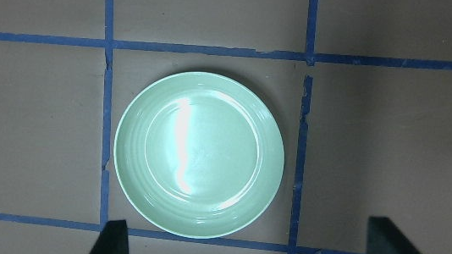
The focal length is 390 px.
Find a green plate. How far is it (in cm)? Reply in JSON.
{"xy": [199, 152], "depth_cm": 48.3}
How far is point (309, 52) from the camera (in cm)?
45.8
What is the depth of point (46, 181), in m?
0.513
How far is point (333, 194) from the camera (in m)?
0.479
